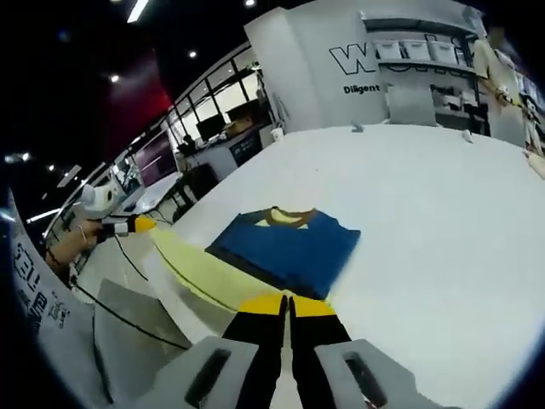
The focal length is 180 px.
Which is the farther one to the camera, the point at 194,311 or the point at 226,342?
the point at 194,311

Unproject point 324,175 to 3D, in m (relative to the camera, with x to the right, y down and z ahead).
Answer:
(0.100, -0.088, 0.411)

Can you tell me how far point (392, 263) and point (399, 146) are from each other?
1.077 feet

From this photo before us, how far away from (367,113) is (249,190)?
0.56 m

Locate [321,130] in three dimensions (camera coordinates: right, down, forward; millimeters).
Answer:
(147, -303, 607)

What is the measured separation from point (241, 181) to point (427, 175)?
519mm

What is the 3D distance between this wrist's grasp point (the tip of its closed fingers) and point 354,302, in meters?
0.13

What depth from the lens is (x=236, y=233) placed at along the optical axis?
383 millimetres

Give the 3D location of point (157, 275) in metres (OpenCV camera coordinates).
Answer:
(-0.352, 0.179, 0.401)

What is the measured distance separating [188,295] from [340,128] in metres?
0.67

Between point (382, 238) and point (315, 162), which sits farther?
point (315, 162)

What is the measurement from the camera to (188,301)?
30.0cm

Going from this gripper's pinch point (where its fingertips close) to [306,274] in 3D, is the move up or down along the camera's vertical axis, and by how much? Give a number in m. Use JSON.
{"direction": "down", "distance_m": 0.035}

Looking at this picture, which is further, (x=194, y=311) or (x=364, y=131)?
(x=364, y=131)

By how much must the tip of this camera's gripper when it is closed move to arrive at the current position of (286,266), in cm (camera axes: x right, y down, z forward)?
(-0.4, 2.8, 14.5)

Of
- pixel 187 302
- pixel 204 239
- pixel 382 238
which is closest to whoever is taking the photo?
pixel 382 238

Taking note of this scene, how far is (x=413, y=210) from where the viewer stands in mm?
248

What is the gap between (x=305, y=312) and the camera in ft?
0.29

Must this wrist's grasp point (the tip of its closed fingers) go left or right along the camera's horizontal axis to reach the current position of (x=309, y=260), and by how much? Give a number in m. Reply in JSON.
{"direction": "right", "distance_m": 0.031}

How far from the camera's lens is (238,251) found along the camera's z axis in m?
0.33

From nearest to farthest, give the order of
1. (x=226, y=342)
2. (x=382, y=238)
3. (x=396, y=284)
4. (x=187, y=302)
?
(x=226, y=342) → (x=396, y=284) → (x=382, y=238) → (x=187, y=302)

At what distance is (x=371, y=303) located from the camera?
18.9cm

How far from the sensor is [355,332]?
6.78 inches

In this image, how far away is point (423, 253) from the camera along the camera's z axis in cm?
19.5

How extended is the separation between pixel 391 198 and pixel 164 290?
0.54 metres

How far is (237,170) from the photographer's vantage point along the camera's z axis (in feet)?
2.12

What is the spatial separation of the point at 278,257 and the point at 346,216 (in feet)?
0.45
